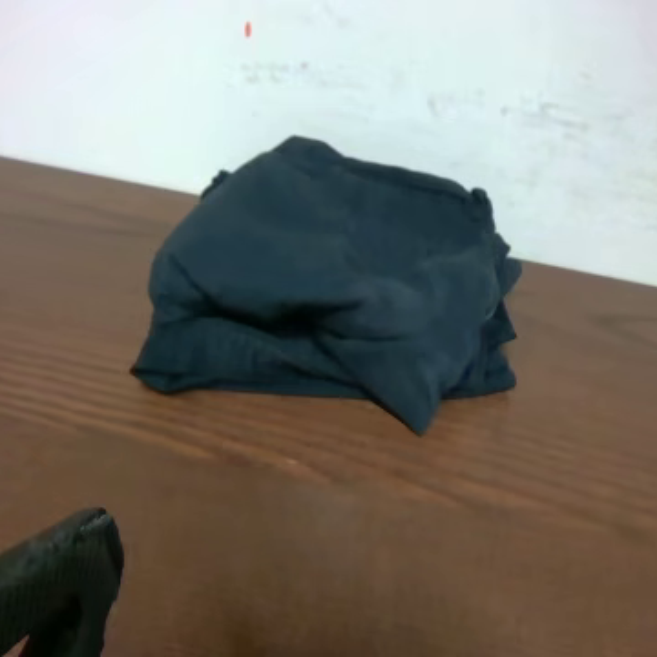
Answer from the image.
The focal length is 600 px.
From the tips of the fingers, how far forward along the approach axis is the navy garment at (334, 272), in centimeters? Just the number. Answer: 26.9
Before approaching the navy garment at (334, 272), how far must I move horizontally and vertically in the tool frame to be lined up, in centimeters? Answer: left 4.1; down 5.6
